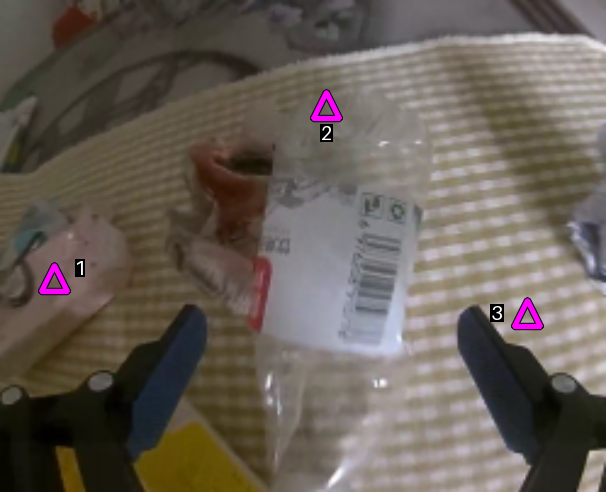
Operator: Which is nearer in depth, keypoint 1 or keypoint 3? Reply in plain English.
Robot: Between keypoint 1 and keypoint 3, the one closer to the camera is keypoint 3.
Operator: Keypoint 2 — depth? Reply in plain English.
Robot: Seen from the camera, keypoint 2 lies at a depth of 4.5 inches.
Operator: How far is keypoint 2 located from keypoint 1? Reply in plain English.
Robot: A string stretched from keypoint 2 to keypoint 1 would measure 7.5 inches.
